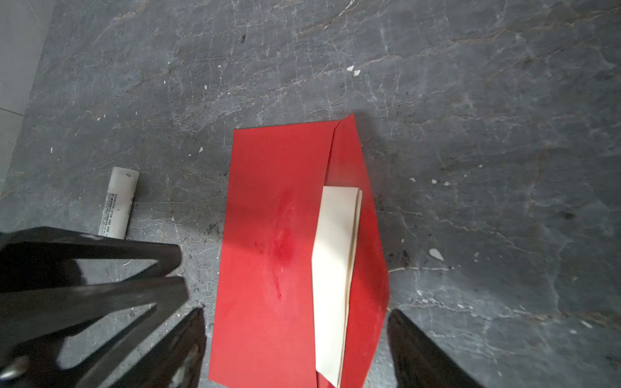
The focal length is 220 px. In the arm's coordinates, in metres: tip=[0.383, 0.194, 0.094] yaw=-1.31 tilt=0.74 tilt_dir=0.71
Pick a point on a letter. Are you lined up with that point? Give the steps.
Letter: pixel (332, 269)
Going straight down, the gripper lands at: (331, 284)
Gap right in the image ≈ 0.001 m
Gap up in the image ≈ 0.010 m
Image right, in the arm's axes = (cos(yaw), sin(yaw)) = (cos(-1.31), sin(-1.31)) = (0.258, -0.966)
Image up, in the arm's axes = (-sin(yaw), cos(yaw)) = (0.966, 0.258)
Move = gap right × image right + gap up × image up = 0.001 × (0.258, -0.966) + 0.010 × (0.966, 0.258) = (0.010, 0.002) m
Target = tip + move = (0.383, 0.194) + (0.010, 0.002) = (0.393, 0.196) m
Length of the move = √(0.010² + 0.002²) = 0.010 m
Lined up (within 0.02 m)? 0.010 < 0.02, so yes
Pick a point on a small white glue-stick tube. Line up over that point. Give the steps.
Small white glue-stick tube: pixel (119, 202)
Going straight down, the gripper lands at: (331, 284)
Gap right in the image ≈ -0.242 m
Gap up in the image ≈ 0.072 m
Image right, in the arm's axes = (cos(yaw), sin(yaw)) = (cos(-1.31), sin(-1.31)) = (0.258, -0.966)
Image up, in the arm's axes = (-sin(yaw), cos(yaw)) = (0.966, 0.258)
Move = gap right × image right + gap up × image up = -0.242 × (0.258, -0.966) + 0.072 × (0.966, 0.258) = (0.007, 0.252) m
Target = tip + move = (0.383, 0.194) + (0.007, 0.252) = (0.390, 0.446) m
Length of the move = √(0.007² + 0.252²) = 0.252 m
Lined up before the move (within 0.02 m)? 0.252 ≥ 0.02, so no
